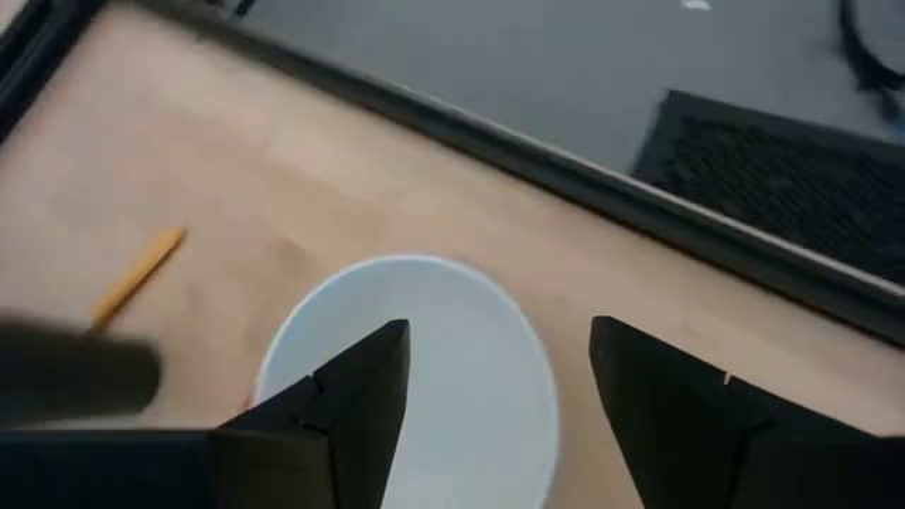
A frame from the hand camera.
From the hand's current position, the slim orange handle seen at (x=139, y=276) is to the left.
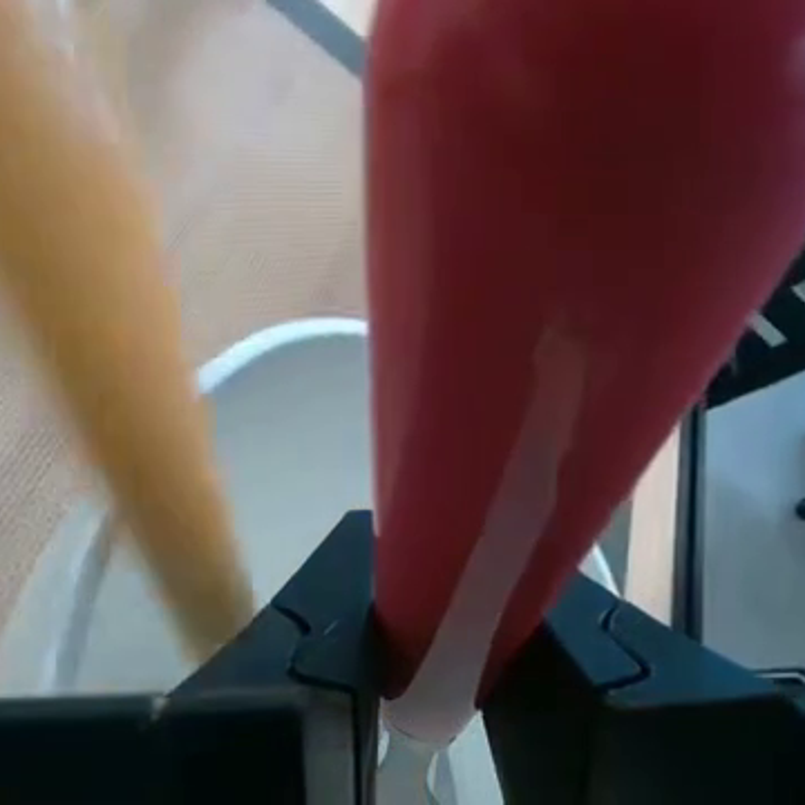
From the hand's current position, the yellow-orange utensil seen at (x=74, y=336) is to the left.
